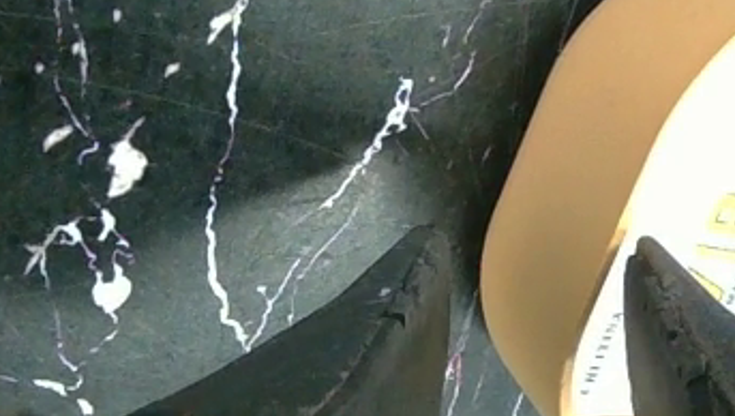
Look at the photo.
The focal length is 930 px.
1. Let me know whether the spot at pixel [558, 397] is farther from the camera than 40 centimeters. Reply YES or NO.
NO
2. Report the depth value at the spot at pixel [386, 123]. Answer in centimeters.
16.6 centimeters from the camera.
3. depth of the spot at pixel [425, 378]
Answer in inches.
Somewhere near 4.8 inches.
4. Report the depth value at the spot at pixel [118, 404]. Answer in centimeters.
It's 17.5 centimeters away.
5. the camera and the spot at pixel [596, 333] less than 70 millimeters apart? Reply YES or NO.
NO
